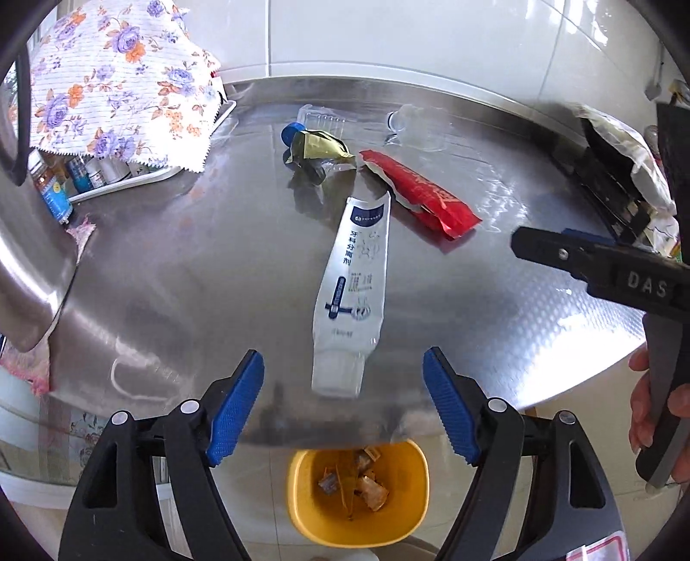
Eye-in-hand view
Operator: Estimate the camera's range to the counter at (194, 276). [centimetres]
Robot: 17.4 cm
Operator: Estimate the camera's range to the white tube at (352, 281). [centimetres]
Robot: 17.2 cm
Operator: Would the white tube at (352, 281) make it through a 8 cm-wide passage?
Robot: yes
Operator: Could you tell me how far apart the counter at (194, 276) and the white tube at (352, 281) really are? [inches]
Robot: 4.6 in
